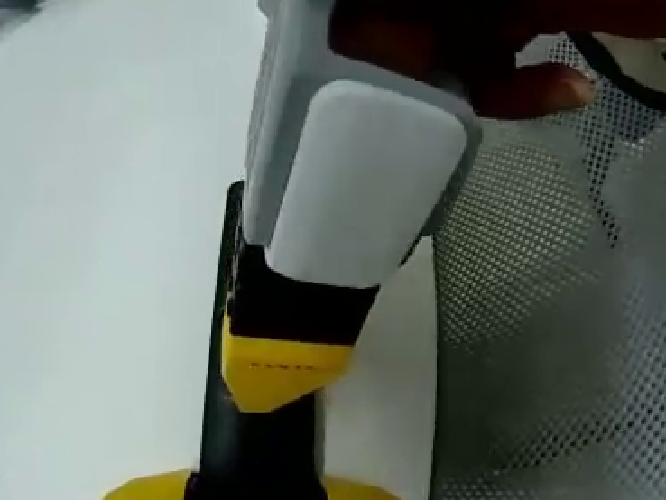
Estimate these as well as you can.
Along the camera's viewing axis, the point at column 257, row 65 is 24.5 centimeters out.
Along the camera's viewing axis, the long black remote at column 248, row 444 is 11.0 centimeters out.
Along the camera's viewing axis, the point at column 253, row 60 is 24.8 centimeters out.
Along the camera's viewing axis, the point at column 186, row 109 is 21.0 centimeters out.
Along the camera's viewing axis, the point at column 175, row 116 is 20.6 centimeters out.
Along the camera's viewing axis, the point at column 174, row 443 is 11.8 centimeters out.
